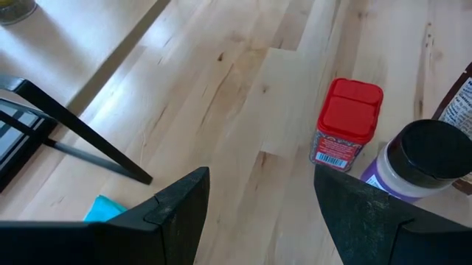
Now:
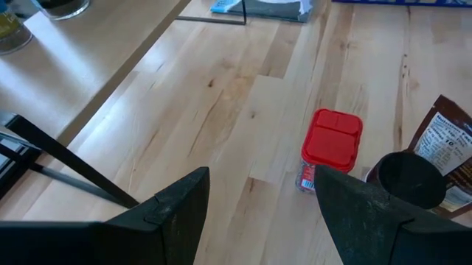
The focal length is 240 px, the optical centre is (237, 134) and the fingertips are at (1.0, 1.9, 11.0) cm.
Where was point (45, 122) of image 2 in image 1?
[53, 92]
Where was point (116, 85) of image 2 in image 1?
[122, 58]
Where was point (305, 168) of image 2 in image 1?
[321, 140]
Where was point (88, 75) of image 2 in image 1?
[94, 44]
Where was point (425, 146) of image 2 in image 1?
[451, 116]
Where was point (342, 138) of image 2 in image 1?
[361, 107]
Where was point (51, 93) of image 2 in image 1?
[57, 64]
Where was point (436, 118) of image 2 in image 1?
[467, 84]
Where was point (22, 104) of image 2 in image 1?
[28, 73]
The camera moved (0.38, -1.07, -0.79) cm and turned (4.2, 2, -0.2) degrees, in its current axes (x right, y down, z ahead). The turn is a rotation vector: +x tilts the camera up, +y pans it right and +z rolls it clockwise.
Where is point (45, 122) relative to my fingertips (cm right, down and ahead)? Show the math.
Same point in image 1: (53, 92)
Lens distortion: small
With the camera's turn undone = (53, 92) rotated by (-4.2, -2, 0.2) degrees = (41, 108)
Shift in y = 108 - 122 = -14 px
Pixels from centre = 108 - 134 = -26 px
Depth = (focal length * move down - pixels from centre * move ahead) / shift = (240 * (-1.07) - (-26) * (-0.79)) / (-14) = (-256.8 - 20.54) / (-14) = -277.34 / (-14) = 19.8 cm
Right of the camera ~ -16.1 cm
Down from the camera ~ -1.0 cm
From the fingertips = (right, down, depth) - fingertips = (-16.1, -1.0, 19.8) - (1.0, 1.9, 11.0) = (-17.1, -2.9, 8.8) cm
Would closing now pinch that exact spot? no
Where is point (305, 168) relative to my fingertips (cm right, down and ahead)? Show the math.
Same point in image 1: (321, 140)
Lens distortion: small
With the camera's turn undone = (321, 140) rotated by (-4.2, -2, 0.2) degrees = (312, 158)
Shift in y = 158 - 168 = -10 px
Pixels from centre = 158 - 134 = 24 px
Depth = (focal length * move down - pixels from centre * move ahead) / shift = (240 * (-1.07) - 24 * (-0.79)) / (-10) = (-256.8 - (-18.96)) / (-10) = -237.84 / (-10) = 23.8 cm
Right of the camera = (x - centre x) * depth / focal length = (305 - 237) * 23.8 / 240 = 6.7 cm
Down from the camera = (y - centre y) * depth / focal length = (168 - 134) * 23.8 / 240 = 3.4 cm
From the fingertips = (right, down, depth) - fingertips = (6.7, 3.4, 23.8) - (1.0, 1.9, 11.0) = (5.7, 1.5, 12.8) cm
Would closing now pinch that exact spot? no
